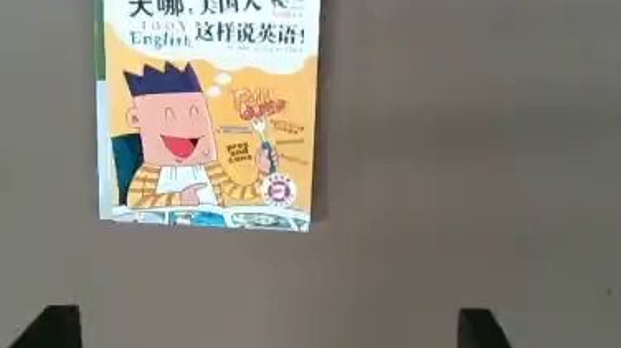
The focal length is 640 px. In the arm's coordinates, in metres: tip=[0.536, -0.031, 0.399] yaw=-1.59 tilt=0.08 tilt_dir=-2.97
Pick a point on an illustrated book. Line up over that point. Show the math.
Illustrated book: pixel (210, 101)
Going straight down, the gripper lands at: (297, 75)
Gap right in the image: about -0.073 m
Gap up in the image: about -0.022 m
Image right, in the arm's axes = (cos(yaw), sin(yaw)) = (cos(-1.59), sin(-1.59)) = (-0.019, -1.000)
Image up, in the arm's axes = (-sin(yaw), cos(yaw)) = (1.000, -0.019)
Move = gap right * image right + gap up * image up = -0.073 * (-0.019, -1.000) + (-0.022) * (1.000, -0.019) = (-0.021, 0.073) m
Target = tip + move = (0.536, -0.031) + (-0.021, 0.073) = (0.515, 0.042) m
Length of the move = sqrt((-0.021)^2 + 0.073^2) = 0.076 m
Lined up already (within 0.02 m)? 0.076 >= 0.02, so no
